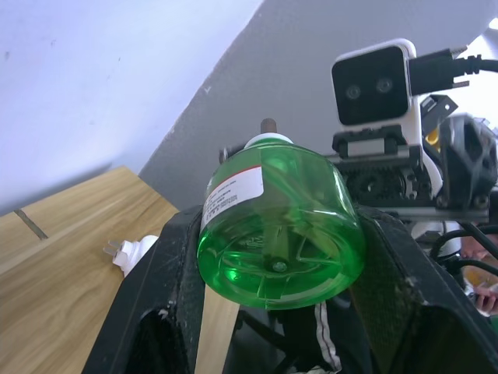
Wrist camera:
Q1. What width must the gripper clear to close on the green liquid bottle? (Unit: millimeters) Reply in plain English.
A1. The breadth of the green liquid bottle is about 41 millimetres.

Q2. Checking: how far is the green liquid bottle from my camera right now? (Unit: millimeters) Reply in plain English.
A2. As far as I can tell, the green liquid bottle is 77 millimetres from the camera.

